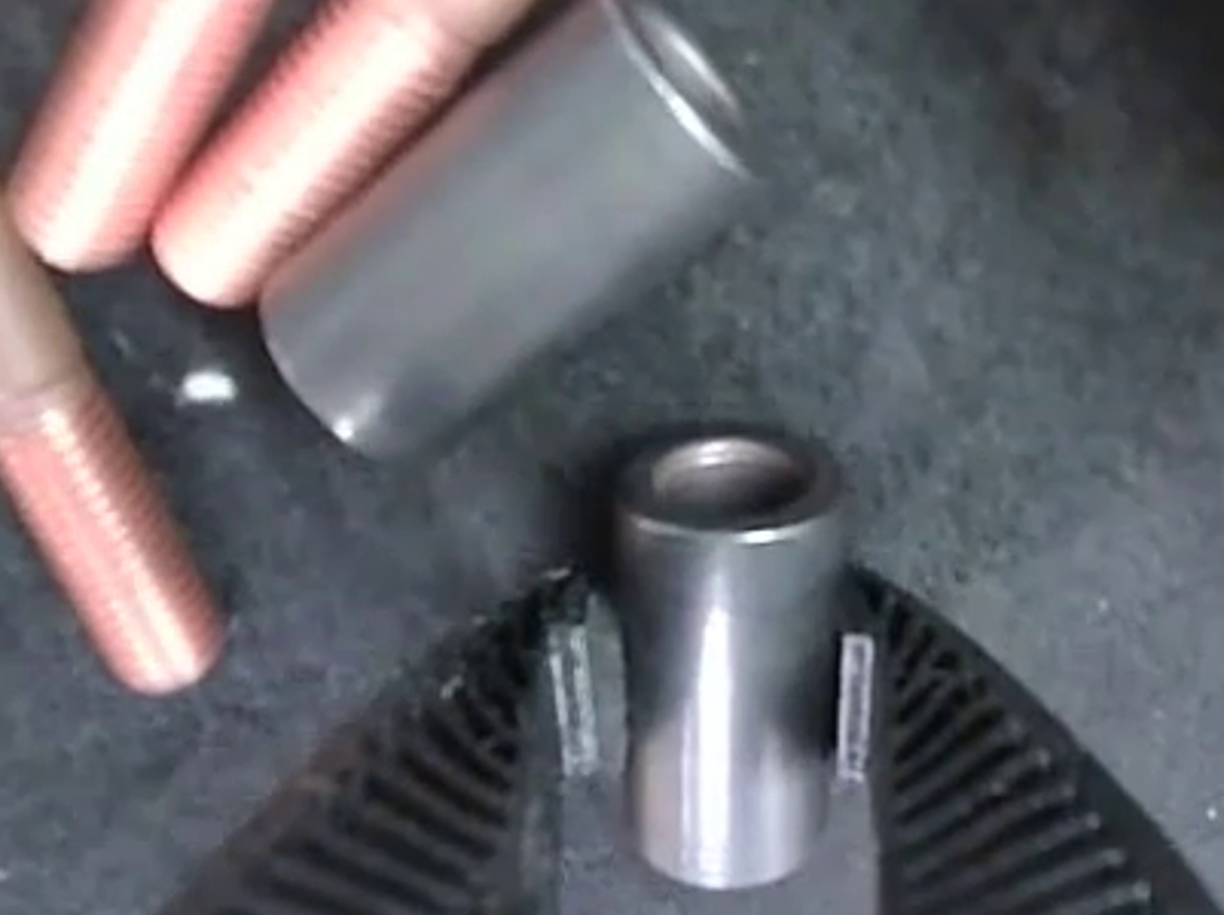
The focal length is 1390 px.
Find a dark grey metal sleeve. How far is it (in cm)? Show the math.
Location: (587, 169)
Edge pixels: (302, 400), (711, 65)
Span in pixels = sqrt((711 - 302)**2 + (400 - 65)**2) = 529 px
Actual span ~ 4.3 cm
Distance from the camera = focal length * actual span / span in pixels = 1390 * 4.3 / 529 = 11.3 cm
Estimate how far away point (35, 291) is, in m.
0.115
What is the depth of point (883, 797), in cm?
10.1
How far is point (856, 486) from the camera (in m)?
0.132
